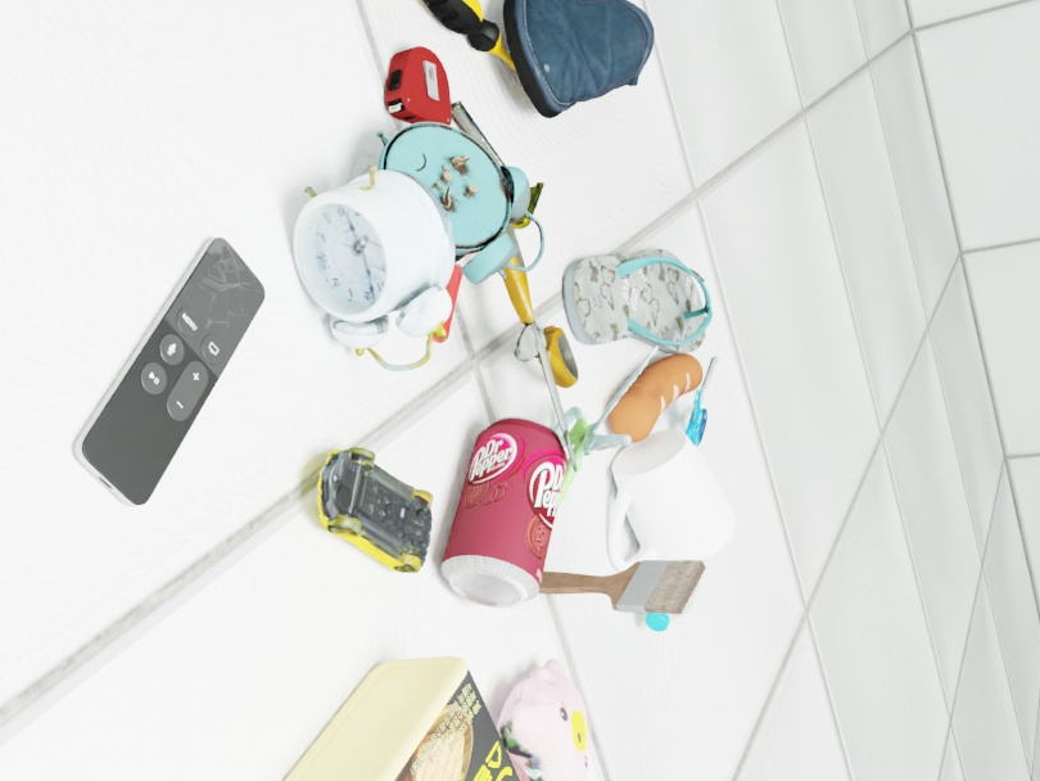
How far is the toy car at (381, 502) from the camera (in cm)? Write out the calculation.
Edge pixels: (319, 472), (430, 541)
Physical size ≈ 7.5 cm
Size in pixels = sqrt((430 - 319)^2 + (541 - 472)^2) = 131 px
Focal length ≈ 1180 px
Depth = focal length * physical size / size in pixels = 1180 * 7.5 / 131 = 67.6 cm
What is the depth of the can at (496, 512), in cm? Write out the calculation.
Edge pixels: (530, 420), (482, 604)
Physical size ≈ 12.4 cm
Size in pixels = sqrt((530 - 482)^2 + (604 - 420)^2) = 190 px
Depth = focal length * physical size / size in pixels = 1180 * 12.4 / 190 = 77.0 cm
